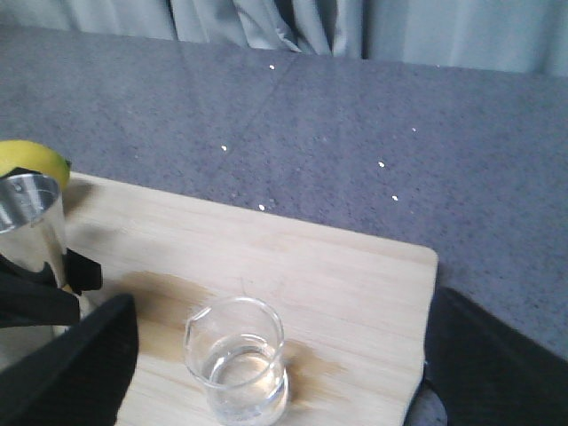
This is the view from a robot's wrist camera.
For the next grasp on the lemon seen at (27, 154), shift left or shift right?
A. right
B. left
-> B. left
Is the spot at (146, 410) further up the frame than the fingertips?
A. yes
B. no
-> B. no
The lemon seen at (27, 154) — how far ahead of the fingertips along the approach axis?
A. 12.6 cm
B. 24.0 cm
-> B. 24.0 cm
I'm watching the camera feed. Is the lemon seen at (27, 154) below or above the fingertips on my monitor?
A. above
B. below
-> A. above
